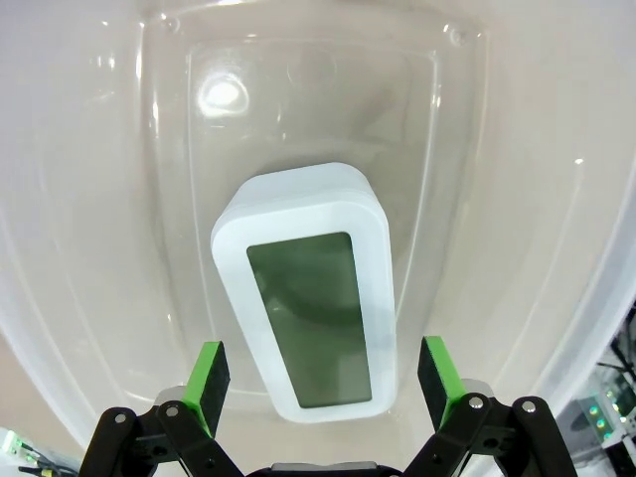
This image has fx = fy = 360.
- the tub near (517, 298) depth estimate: 19.8 cm
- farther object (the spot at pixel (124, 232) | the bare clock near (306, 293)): the spot at pixel (124, 232)
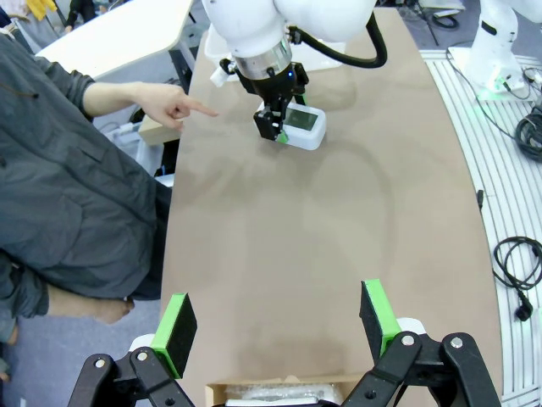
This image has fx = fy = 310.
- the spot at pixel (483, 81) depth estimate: 70.9 cm
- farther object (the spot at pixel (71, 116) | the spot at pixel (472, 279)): the spot at pixel (71, 116)
